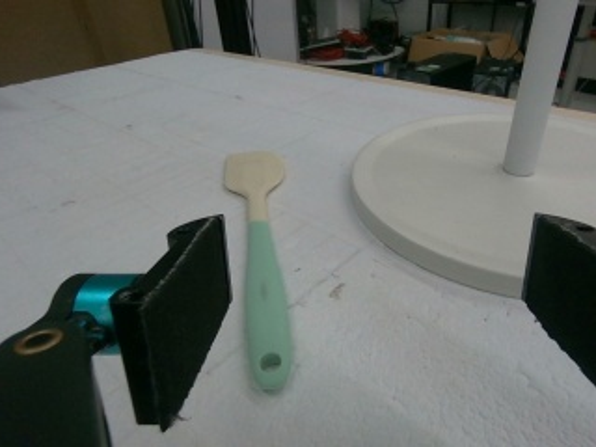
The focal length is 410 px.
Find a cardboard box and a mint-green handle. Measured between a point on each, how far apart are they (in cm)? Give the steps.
Cardboard box: pixel (440, 41), depth ≈ 243.9 cm
Mint-green handle: pixel (265, 289), depth ≈ 18.4 cm
Gap across the image ≈ 131.1 cm
Depth gap = 243.9 - 18.4 = 225.5 cm
Straight-line distance = √(gap across the image² + depth gap²) = √(131.1² + 225.5²) = 260.8 cm
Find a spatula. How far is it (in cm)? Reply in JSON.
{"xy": [254, 168], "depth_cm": 29.1}
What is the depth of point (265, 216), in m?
0.238
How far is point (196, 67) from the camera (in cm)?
57.8
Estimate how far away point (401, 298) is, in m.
0.179
